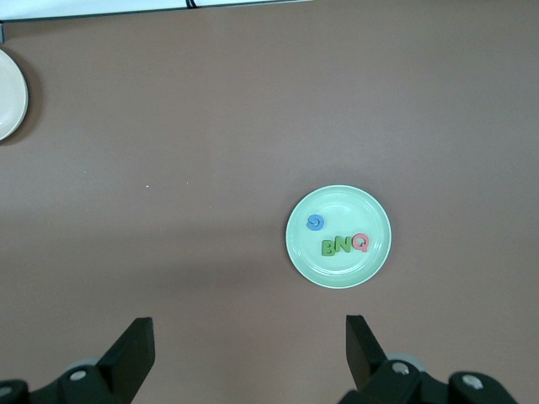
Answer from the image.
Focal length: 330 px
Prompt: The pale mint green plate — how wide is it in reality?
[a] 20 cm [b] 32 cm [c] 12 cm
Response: a

